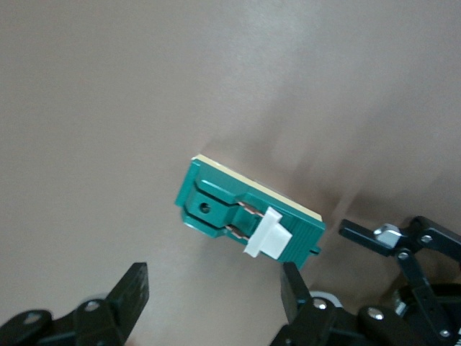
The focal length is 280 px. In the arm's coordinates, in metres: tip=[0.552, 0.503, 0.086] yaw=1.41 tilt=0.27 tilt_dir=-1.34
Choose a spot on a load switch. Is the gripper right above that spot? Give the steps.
Load switch: pixel (249, 220)
Where the gripper would land: (234, 237)
Error right in the picture ~ 0.010 m
Error up in the picture ~ 0.011 m
Picture right, in the arm's axes = (cos(yaw), sin(yaw)) = (cos(1.41), sin(1.41)) = (0.160, 0.987)
Picture up, in the arm's axes = (-sin(yaw), cos(yaw)) = (-0.987, 0.160)
Move = error right * picture right + error up * picture up = 0.010 * (0.160, 0.987) + 0.011 * (-0.987, 0.160) = (-0.009, 0.012) m
Goal = tip + move = (0.552, 0.503) + (-0.009, 0.012) = (0.543, 0.515) m
Distance to move = sqrt((-0.009)**2 + 0.012**2) = 0.015 m
Lined up (within 0.02 m)? 0.015 < 0.02, so yes
